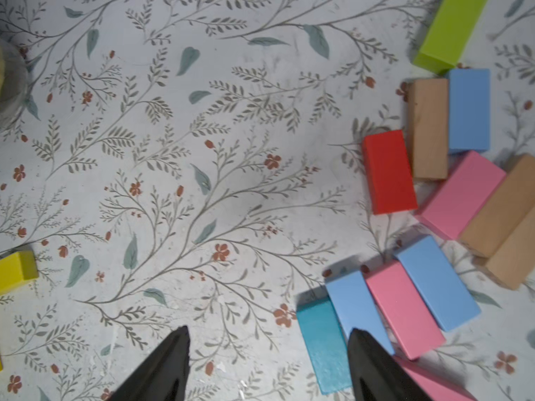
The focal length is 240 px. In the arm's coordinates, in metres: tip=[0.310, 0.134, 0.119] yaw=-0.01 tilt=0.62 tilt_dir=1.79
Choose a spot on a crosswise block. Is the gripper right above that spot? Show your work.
Crosswise block: at (316, 315)
Where the gripper would land: (293, 290)
Offset right in the picture: about 0.018 m
Offset up in the picture: about -0.015 m
Picture right, in the arm's axes = (cos(yaw), sin(yaw)) = (cos(-0.01), sin(-0.01)) = (1.000, -0.010)
Picture up, in the arm's axes = (-sin(yaw), cos(yaw)) = (0.010, 1.000)
Move = offset right * picture right + offset up * picture up = 0.018 * (1.000, -0.010) + (-0.015) * (0.010, 1.000) = (0.018, -0.015) m
Target = tip + move = (0.310, 0.134) + (0.018, -0.015) = (0.328, 0.119) m
Length of the move = sqrt(0.018^2 + (-0.015)^2) = 0.023 m
Lined up (within 0.02 m)? 0.023 >= 0.02, so no
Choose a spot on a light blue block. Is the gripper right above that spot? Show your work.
Light blue block: at (452, 306)
Where the gripper would land: (293, 290)
Offset right in the picture: about 0.116 m
Offset up in the picture: about -0.004 m
Picture right, in the arm's axes = (cos(yaw), sin(yaw)) = (cos(-0.01), sin(-0.01)) = (1.000, -0.010)
Picture up, in the arm's axes = (-sin(yaw), cos(yaw)) = (0.010, 1.000)
Move = offset right * picture right + offset up * picture up = 0.116 * (1.000, -0.010) + (-0.004) * (0.010, 1.000) = (0.116, -0.005) m
Target = tip + move = (0.310, 0.134) + (0.116, -0.005) = (0.426, 0.129) m
Length of the move = sqrt(0.116^2 + (-0.005)^2) = 0.116 m
Lined up (within 0.02 m)? 0.116 >= 0.02, so no
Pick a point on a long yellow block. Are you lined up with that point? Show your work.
Long yellow block: at (12, 271)
Where the gripper would land: (293, 290)
Offset right in the picture: about -0.273 m
Offset up in the picture: about 0.009 m
Picture right, in the arm's axes = (cos(yaw), sin(yaw)) = (cos(-0.01), sin(-0.01)) = (1.000, -0.010)
Picture up, in the arm's axes = (-sin(yaw), cos(yaw)) = (0.010, 1.000)
Move = offset right * picture right + offset up * picture up = -0.273 * (1.000, -0.010) + 0.009 * (0.010, 1.000) = (-0.273, 0.012) m
Target = tip + move = (0.310, 0.134) + (-0.273, 0.012) = (0.037, 0.146) m
Length of the move = sqrt((-0.273)^2 + 0.012^2) = 0.273 m
Lined up (within 0.02 m)? 0.273 >= 0.02, so no
